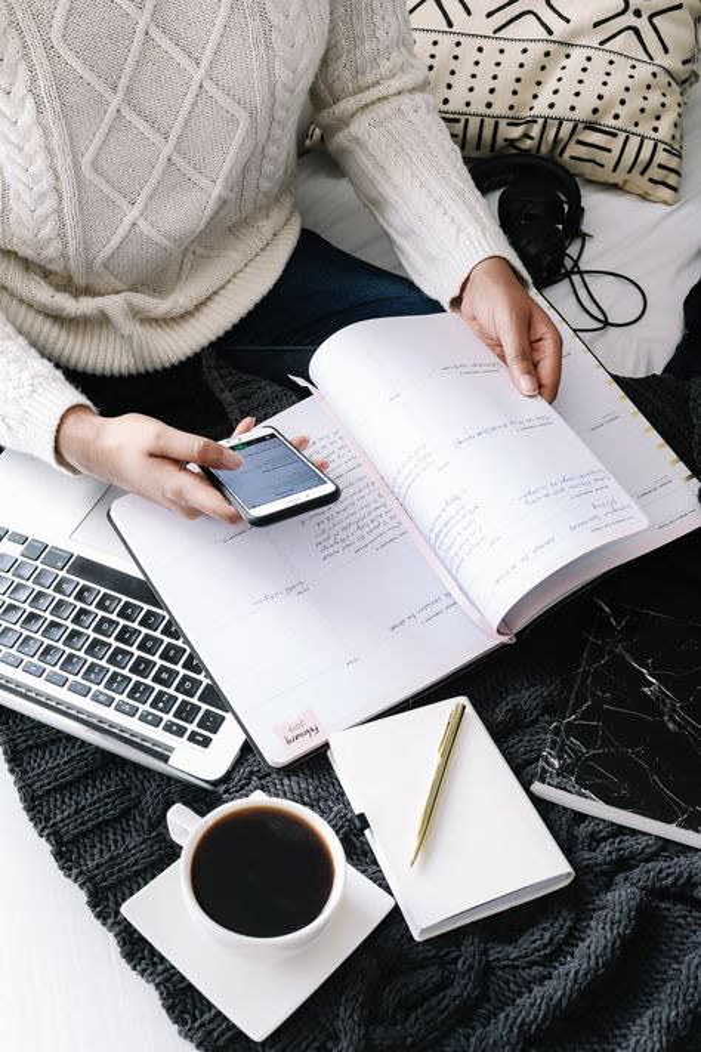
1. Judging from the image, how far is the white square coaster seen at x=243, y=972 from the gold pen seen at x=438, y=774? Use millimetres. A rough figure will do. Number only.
200
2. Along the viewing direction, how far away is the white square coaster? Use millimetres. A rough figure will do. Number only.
1037
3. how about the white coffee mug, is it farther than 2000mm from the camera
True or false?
False.
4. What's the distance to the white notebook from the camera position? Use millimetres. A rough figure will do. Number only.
1086
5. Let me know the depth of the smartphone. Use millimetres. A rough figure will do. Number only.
1210
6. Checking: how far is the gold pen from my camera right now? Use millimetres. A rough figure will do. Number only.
1096
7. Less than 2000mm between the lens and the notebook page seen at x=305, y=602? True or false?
True.
